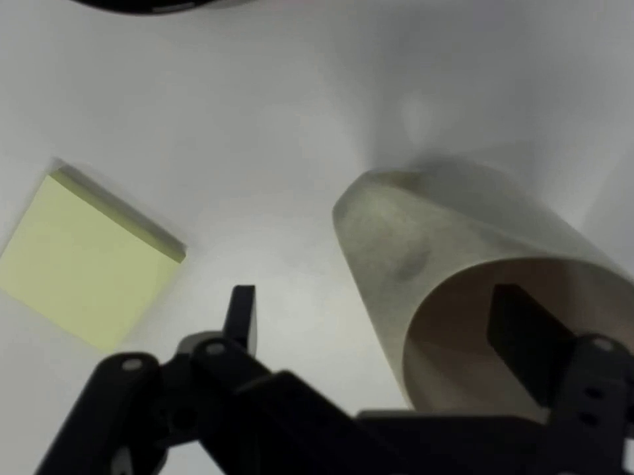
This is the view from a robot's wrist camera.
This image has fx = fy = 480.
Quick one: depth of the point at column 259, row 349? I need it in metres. 0.283 metres
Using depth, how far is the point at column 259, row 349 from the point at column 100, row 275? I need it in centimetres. 9.9 centimetres
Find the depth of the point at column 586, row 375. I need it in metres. 0.103 metres
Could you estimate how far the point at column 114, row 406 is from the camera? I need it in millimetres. 93 millimetres
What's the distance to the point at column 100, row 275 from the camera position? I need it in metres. 0.250 metres
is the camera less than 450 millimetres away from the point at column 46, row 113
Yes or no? yes
